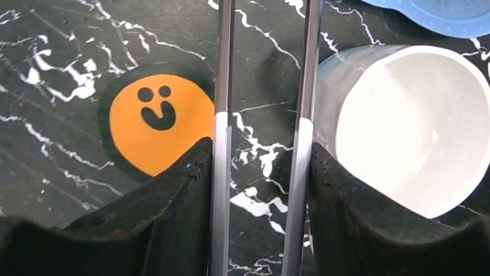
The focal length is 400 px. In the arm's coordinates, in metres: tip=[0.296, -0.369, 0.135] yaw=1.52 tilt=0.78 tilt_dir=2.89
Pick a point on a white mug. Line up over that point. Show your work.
White mug: pixel (404, 104)
Where the gripper would land: (228, 107)
Error right in the picture: about 0.110 m
Error up in the picture: about 0.003 m
Picture right, in the arm's axes = (cos(yaw), sin(yaw)) = (cos(1.52), sin(1.52)) = (0.051, 0.999)
Picture up, in the arm's axes = (-sin(yaw), cos(yaw)) = (-0.999, 0.051)
Move = error right * picture right + error up * picture up = 0.110 * (0.051, 0.999) + 0.003 * (-0.999, 0.051) = (0.003, 0.110) m
Target = tip + move = (0.296, -0.369) + (0.003, 0.110) = (0.299, -0.259) m
Distance to move = sqrt(0.003^2 + 0.110^2) = 0.110 m
Lined up before moving (within 0.02 m)? 0.110 >= 0.02, so no
